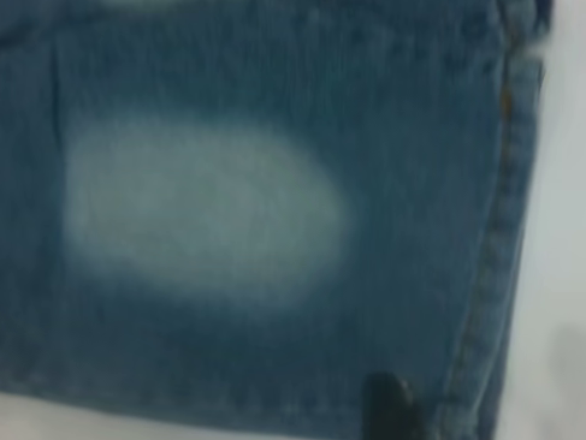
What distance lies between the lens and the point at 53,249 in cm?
41.7

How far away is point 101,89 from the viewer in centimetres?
41.4

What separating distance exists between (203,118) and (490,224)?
0.156 m

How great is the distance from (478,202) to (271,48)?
131mm

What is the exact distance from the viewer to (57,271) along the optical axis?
41.4 cm

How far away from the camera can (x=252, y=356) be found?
369 millimetres

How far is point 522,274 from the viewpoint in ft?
1.112

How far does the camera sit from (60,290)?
412 millimetres

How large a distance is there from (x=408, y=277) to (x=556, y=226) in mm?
70

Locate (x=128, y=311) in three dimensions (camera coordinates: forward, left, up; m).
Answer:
(0.395, 0.089, -0.050)

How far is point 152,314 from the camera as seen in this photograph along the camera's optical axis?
0.390 m

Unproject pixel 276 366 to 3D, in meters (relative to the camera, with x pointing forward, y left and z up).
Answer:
(0.364, 0.008, -0.073)

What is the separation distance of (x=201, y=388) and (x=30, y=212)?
0.485ft

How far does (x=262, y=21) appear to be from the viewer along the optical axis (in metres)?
0.383

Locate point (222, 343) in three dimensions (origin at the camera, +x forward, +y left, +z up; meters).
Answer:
(0.375, 0.036, -0.064)

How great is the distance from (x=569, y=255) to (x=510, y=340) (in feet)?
0.153

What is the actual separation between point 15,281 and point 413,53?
0.846ft

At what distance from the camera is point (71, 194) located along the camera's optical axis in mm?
420
